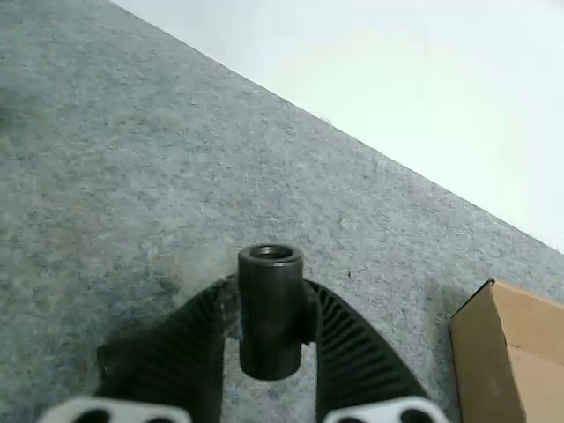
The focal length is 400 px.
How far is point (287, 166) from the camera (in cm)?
38.0
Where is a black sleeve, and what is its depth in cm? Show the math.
Pixel: (270, 308)
Opposite edges: (241, 313), (312, 310)
Size in the image = √((312 − 241)² + (313 − 310)²) = 71 px
Real size ≈ 2.1 cm
Depth = focal length × real size ÷ size in the image = 400 × 2.1 ÷ 71 = 11.8 cm
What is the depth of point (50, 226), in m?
0.243
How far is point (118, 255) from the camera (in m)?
0.243
